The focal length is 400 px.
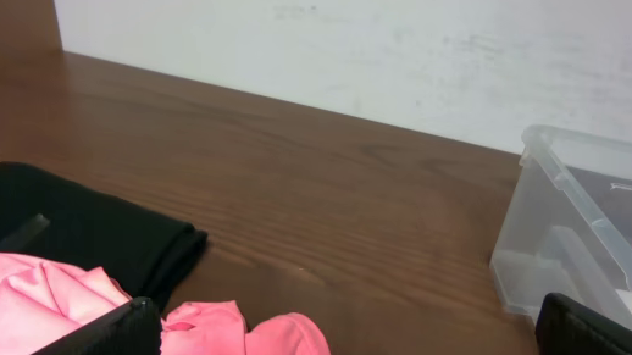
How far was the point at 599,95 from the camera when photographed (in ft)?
1.672

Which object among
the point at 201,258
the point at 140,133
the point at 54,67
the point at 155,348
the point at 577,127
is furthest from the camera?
the point at 54,67

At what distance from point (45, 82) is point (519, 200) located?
0.604 metres

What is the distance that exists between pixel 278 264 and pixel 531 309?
0.209 m

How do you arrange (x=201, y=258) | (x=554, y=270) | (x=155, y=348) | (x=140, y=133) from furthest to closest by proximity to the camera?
(x=140, y=133)
(x=201, y=258)
(x=554, y=270)
(x=155, y=348)

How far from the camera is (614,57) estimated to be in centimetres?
48.3

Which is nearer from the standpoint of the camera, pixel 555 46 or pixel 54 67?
pixel 555 46

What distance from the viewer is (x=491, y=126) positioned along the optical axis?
1.850ft

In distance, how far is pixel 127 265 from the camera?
261mm

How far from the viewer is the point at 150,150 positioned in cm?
45.1

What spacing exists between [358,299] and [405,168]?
0.756 ft

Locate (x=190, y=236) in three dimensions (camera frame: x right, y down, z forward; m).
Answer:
(-0.093, 0.044, 0.303)

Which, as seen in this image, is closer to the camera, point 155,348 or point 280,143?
point 155,348

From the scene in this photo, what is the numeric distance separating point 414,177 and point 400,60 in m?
0.174

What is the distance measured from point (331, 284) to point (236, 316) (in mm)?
99

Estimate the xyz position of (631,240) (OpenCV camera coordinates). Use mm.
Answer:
(290, 58, 343)

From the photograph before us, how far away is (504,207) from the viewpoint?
45.7 cm

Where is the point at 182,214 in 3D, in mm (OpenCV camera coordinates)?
(-121, 33, 369)

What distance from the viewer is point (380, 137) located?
0.565 metres

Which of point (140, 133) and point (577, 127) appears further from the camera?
point (577, 127)

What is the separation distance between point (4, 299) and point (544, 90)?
0.593m

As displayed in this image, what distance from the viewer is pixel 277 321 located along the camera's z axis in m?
0.233

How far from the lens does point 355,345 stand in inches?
10.95
